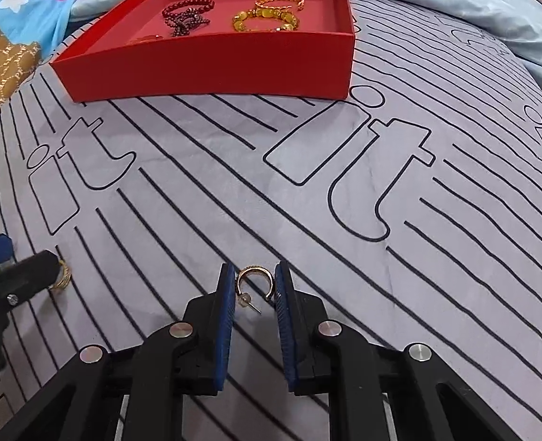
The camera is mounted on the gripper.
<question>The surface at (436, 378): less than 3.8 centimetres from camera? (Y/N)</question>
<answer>N</answer>
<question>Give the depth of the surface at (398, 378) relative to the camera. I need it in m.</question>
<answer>Its depth is about 0.068 metres.</answer>
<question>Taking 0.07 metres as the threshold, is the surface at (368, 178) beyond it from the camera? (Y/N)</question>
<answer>Y</answer>
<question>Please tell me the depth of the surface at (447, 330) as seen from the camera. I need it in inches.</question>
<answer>4.5 inches.</answer>
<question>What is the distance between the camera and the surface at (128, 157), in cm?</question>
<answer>I'd estimate 17.5 centimetres.</answer>
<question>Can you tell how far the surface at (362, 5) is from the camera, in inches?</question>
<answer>Estimated at 10.8 inches.</answer>
